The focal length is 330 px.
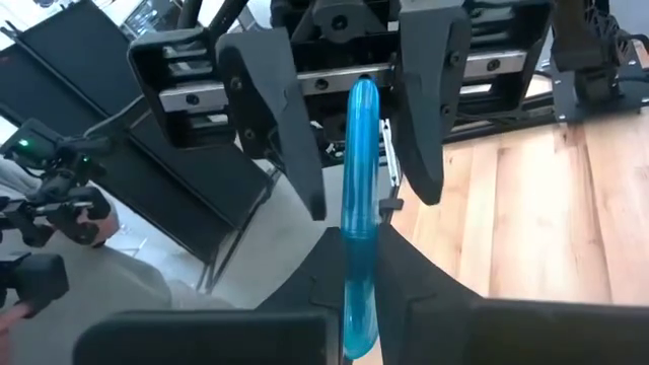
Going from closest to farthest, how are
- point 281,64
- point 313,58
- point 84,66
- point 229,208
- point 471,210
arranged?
1. point 281,64
2. point 313,58
3. point 471,210
4. point 84,66
5. point 229,208

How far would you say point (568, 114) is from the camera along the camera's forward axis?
22.95 inches

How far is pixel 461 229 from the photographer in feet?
1.90

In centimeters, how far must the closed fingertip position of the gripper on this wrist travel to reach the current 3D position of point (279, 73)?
6.9

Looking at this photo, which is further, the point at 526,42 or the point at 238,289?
the point at 238,289

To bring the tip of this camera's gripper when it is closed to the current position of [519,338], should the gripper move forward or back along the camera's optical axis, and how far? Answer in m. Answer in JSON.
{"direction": "back", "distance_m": 0.073}

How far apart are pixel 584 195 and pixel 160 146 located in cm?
229.4

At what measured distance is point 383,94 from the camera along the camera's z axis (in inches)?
6.30

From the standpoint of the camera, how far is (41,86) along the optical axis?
1.76 meters

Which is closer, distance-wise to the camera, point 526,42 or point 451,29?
point 451,29

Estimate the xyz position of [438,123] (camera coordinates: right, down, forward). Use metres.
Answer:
(0.041, -0.022, 0.116)

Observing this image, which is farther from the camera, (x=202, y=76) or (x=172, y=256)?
(x=172, y=256)

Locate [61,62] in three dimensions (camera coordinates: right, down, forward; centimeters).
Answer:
(-144.8, -68.0, 181.1)

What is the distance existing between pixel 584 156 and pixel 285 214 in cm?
205.0

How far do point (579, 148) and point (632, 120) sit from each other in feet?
0.28

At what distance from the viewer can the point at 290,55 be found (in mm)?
128

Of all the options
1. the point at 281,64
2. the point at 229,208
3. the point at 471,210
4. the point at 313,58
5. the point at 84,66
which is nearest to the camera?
the point at 281,64

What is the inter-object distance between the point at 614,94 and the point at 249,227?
2.38 m

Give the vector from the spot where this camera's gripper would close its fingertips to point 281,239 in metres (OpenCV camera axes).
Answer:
(-0.286, 0.364, 2.162)

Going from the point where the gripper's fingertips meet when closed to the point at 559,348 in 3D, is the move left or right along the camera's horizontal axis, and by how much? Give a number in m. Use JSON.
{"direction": "right", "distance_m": 0.016}

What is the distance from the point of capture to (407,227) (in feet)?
2.13

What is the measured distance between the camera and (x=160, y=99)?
155 mm

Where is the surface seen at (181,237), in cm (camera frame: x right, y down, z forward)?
(-102.1, 38.8, 238.3)

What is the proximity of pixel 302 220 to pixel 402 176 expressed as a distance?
1578mm

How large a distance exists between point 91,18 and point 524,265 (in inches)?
95.60

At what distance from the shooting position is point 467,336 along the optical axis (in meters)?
0.04

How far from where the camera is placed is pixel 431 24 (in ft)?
0.42
